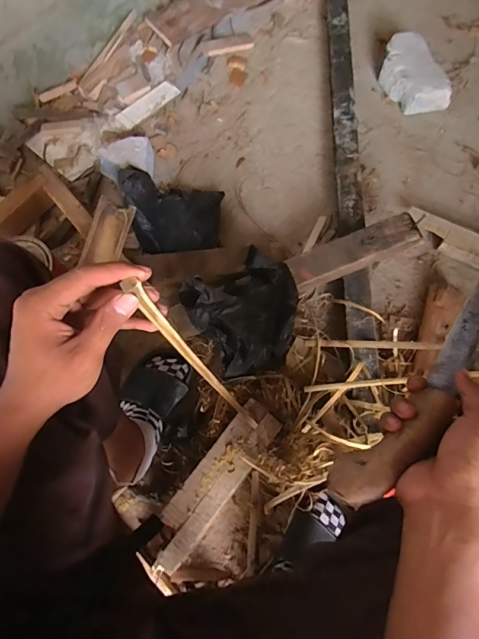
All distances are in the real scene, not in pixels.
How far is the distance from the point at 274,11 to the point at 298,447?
3.885 feet

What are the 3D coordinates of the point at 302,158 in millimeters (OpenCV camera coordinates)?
(156, -397, 939)

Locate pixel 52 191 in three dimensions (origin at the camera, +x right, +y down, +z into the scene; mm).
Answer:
(-405, -278, 825)

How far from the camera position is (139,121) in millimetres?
978

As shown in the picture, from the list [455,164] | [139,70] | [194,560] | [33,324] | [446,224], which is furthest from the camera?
[139,70]

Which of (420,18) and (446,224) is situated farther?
(420,18)

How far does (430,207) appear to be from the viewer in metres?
0.89

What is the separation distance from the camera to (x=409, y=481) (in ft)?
0.99

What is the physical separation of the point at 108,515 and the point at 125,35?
1.19m

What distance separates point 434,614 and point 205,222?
750 millimetres

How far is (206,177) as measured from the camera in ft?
3.08

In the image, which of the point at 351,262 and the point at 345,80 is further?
the point at 345,80

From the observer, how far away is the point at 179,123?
0.98 m

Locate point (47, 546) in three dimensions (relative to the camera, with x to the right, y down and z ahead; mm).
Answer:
(-188, 222, 371)

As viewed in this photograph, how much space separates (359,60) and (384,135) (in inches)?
10.43

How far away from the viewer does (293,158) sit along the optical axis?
0.94 metres

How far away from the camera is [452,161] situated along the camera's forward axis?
928 mm

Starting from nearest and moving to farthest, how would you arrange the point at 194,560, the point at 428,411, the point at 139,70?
the point at 428,411
the point at 194,560
the point at 139,70

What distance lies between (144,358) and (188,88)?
74.0 centimetres

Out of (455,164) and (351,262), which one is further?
(455,164)

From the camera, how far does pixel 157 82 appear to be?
3.324ft

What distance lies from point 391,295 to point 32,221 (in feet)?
2.68

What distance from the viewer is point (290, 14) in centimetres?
108.6
